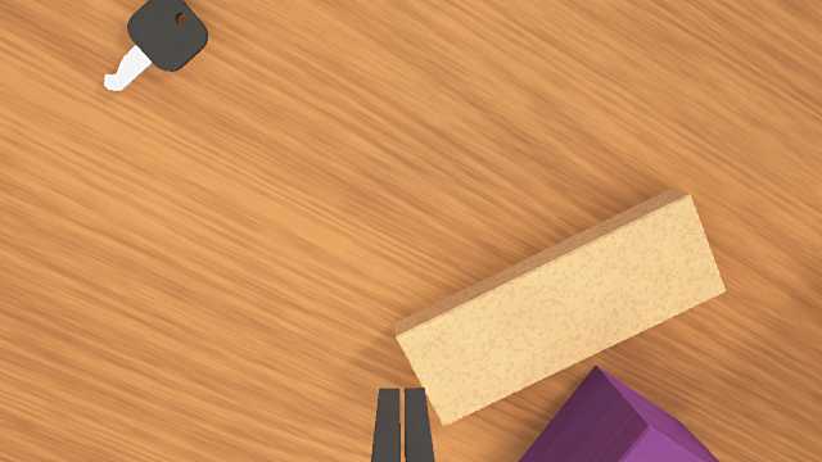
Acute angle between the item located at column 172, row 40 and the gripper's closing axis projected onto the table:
39 degrees
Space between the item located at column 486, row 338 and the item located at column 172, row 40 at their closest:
124 mm
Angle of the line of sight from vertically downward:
13 degrees
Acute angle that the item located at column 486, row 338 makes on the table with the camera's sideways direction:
26 degrees
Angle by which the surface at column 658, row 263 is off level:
0 degrees
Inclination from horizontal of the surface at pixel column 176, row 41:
0 degrees
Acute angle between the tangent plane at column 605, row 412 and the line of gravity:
0 degrees
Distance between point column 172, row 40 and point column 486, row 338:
156 mm
